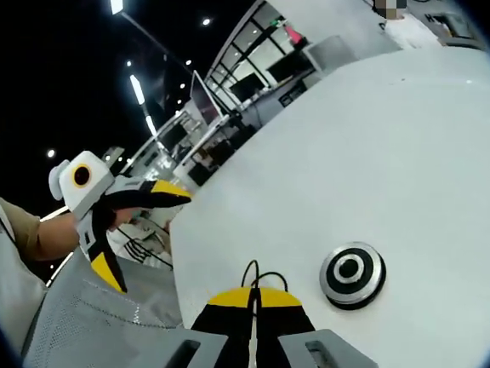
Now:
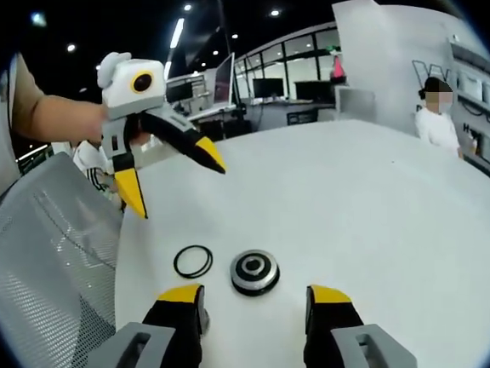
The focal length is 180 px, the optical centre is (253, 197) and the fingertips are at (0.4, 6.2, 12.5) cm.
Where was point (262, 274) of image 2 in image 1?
[365, 276]
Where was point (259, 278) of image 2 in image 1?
[363, 283]
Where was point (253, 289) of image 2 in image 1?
[360, 300]
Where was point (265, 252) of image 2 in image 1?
[356, 243]
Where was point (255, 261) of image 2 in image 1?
[349, 262]
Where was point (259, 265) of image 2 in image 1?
[358, 265]
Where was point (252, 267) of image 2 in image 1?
[349, 273]
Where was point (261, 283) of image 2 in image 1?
[368, 288]
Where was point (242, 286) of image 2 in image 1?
[347, 303]
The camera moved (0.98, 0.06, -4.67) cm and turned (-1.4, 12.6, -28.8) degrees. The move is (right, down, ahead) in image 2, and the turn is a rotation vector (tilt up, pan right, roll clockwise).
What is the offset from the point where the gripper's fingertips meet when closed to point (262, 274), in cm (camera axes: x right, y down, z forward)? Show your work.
In image 1: (365, 276)
Lens distortion: too large to triangulate
Depth ≈ 14.2 cm
Right of the camera ≈ 0.8 cm
Down from the camera ≈ 6.5 cm
Offset = (right, down, depth) - fingertips = (0.8, 6.5, 14.2) - (0.4, 6.2, 12.5) = (0.4, 0.3, 1.7) cm
Would closing now pinch that exact spot? no
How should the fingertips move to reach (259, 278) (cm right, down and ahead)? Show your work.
In image 1: (363, 283)
Lens distortion: too large to triangulate
Depth ≈ 14.0 cm
Right of the camera ≈ 0.5 cm
Down from the camera ≈ 6.8 cm
Offset = (right, down, depth) - fingertips = (0.5, 6.8, 14.0) - (0.4, 6.2, 12.5) = (0.1, 0.6, 1.5) cm
Would closing now pinch that exact spot? maybe
